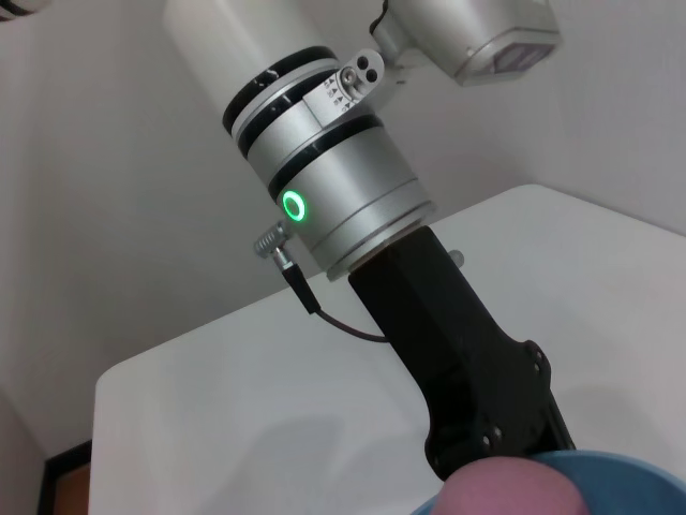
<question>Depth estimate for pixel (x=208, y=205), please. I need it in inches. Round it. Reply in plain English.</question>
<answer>In camera coordinates, pixel (x=208, y=205) has a depth of 59in.</answer>
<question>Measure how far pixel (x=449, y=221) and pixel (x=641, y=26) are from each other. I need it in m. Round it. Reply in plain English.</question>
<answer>The actual distance between pixel (x=449, y=221) and pixel (x=641, y=26) is close to 0.33m.</answer>
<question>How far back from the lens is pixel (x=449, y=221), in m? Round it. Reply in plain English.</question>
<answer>Pixel (x=449, y=221) has a depth from the camera of 0.82m.</answer>
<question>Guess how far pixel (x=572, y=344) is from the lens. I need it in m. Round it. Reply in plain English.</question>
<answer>The z-distance from the camera to pixel (x=572, y=344) is 0.53m.</answer>
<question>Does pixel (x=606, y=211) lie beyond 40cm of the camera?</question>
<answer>Yep</answer>
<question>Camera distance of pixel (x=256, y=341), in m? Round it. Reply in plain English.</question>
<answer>In camera coordinates, pixel (x=256, y=341) has a depth of 0.70m.</answer>
